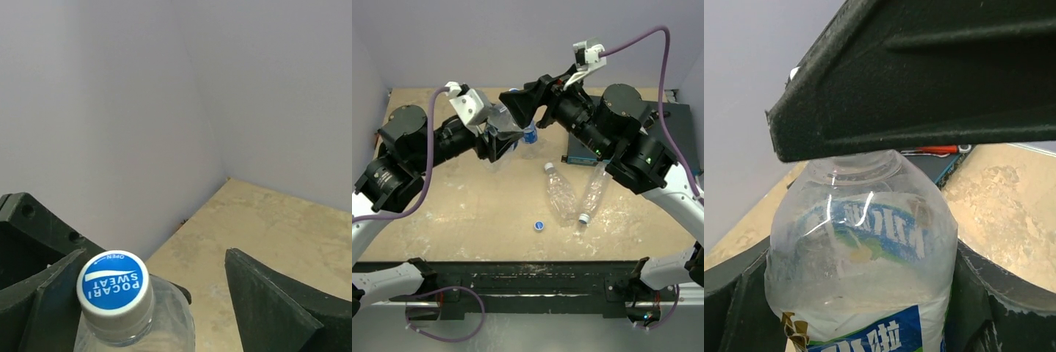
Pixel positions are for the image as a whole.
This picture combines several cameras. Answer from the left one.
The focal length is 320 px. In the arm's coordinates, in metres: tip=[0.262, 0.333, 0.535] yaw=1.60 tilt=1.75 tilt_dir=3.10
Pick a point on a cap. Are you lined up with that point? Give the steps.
Cap: pixel (112, 287)
Where the gripper would land, going straight down: (186, 312)
Gap right in the picture ≈ -0.014 m
Gap up in the picture ≈ -0.023 m (measured parallel to the ground, though from here the point appears above the landing spot)
Picture right, in the arm's axes = (cos(yaw), sin(yaw)) = (cos(1.60), sin(1.60)) = (-0.029, 1.000)
Picture up, in the arm's axes = (-sin(yaw), cos(yaw)) = (-1.000, -0.029)
Move = gap right · picture right + gap up · picture up = -0.014 · (-0.029, 1.000) + (-0.023) · (-1.000, -0.029) = (0.023, -0.013) m
Target = tip + move = (0.262, 0.333) + (0.023, -0.013) = (0.285, 0.320) m
Distance to move = √(0.023² + (-0.013)²) = 0.026 m
Lined up (within 0.02 m)? 0.026 ≥ 0.02, so no
